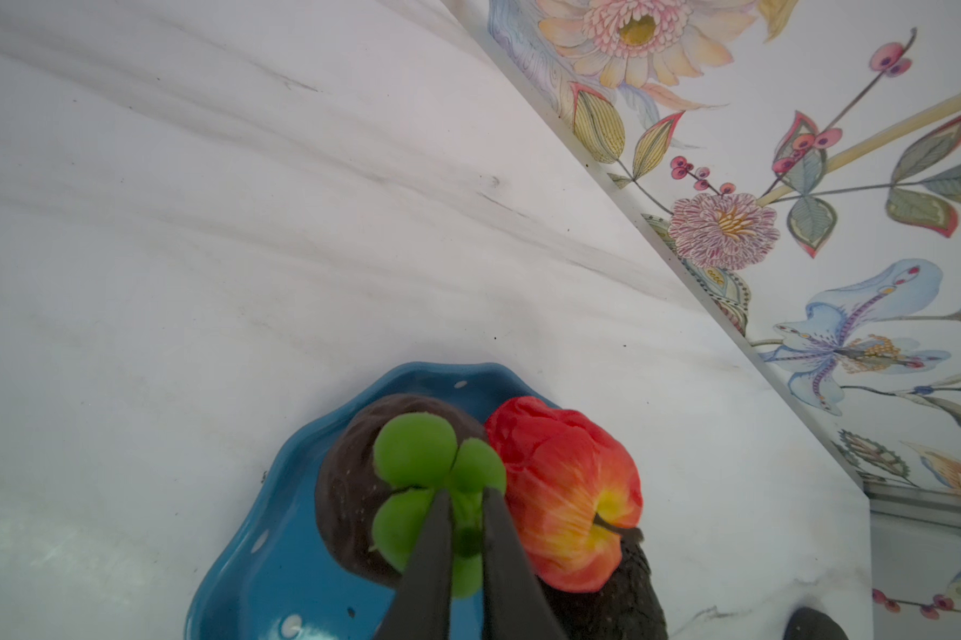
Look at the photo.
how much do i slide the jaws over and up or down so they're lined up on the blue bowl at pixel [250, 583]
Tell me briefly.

Roughly 3in left and 2in down.

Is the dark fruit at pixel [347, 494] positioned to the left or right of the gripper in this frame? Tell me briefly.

Pretty sure it's left.

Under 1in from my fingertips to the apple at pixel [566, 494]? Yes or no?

no

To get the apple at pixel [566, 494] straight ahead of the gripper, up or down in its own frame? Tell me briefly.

Shift down.

